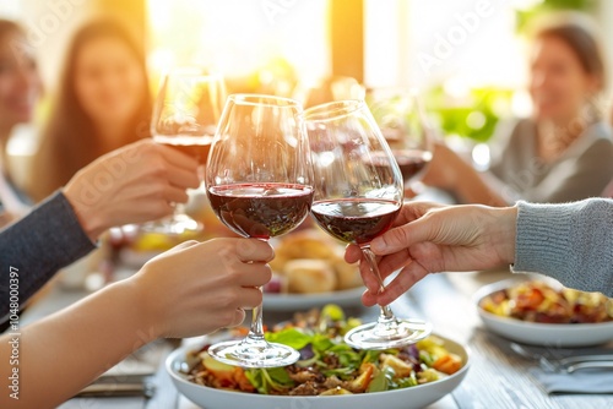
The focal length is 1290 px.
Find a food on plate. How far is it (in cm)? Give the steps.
Location: (329, 361)
Edge pixels: (186, 374), (461, 359)
Apparent span = sqrt((461 - 186)^2 + (374 - 359)^2) = 275 px
Actual span: about 26.6 cm
Depth = focal length * actual span / apparent span = 1290 * 26.6 / 275 = 124.8 cm
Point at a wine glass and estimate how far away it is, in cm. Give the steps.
Location: (259, 195)
Edge pixels: (254, 366), (261, 97)
Apparent span = sqrt((261 - 254)^2 + (366 - 97)^2) = 269 px
Actual span: about 23.4 cm
Depth = focal length * actual span / apparent span = 1290 * 23.4 / 269 = 112.2 cm
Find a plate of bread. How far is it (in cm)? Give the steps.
Location: (310, 273)
Edge pixels: (272, 270), (361, 278)
Apparent span = sqrt((361 - 272)^2 + (278 - 270)^2) = 89 px
Actual span: about 10.9 cm
Depth = focal length * actual span / apparent span = 1290 * 10.9 / 89 = 158.0 cm
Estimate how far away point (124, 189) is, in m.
1.39
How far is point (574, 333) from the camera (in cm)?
134.8
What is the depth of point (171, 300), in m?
1.11
